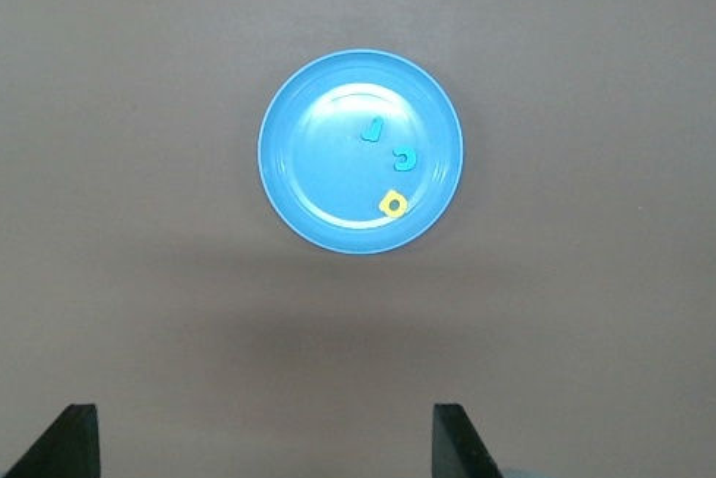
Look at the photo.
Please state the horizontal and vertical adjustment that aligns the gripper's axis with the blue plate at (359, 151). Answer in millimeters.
66 mm right; 76 mm up.

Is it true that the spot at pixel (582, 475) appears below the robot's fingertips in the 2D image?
Yes.

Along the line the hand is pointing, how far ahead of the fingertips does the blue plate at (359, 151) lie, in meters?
About 0.410 m.

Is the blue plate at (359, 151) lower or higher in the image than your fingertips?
Higher.

